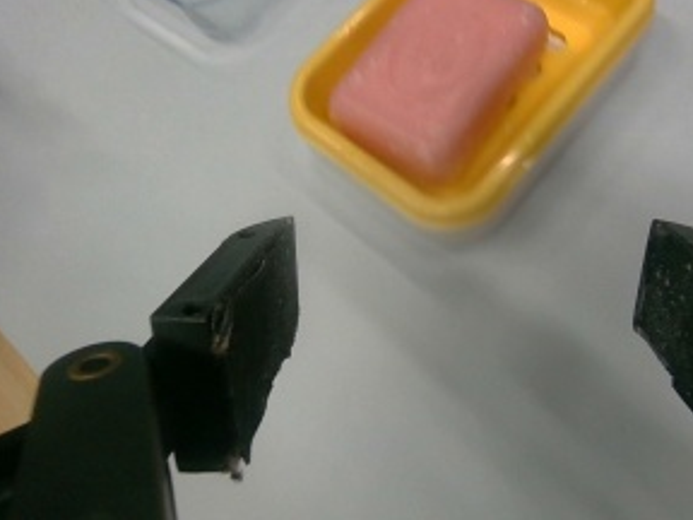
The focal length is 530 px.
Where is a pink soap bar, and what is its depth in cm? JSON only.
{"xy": [424, 92], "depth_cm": 18.2}
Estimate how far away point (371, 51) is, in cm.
19.1
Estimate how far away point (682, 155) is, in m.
0.204
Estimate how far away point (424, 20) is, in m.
0.192
